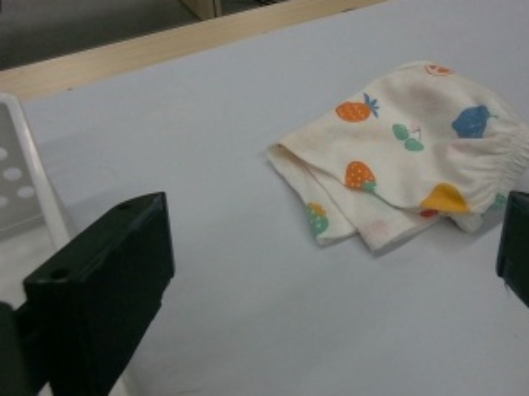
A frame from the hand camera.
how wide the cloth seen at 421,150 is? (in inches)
6.2 inches.

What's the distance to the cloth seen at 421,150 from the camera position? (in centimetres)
29.0 centimetres.

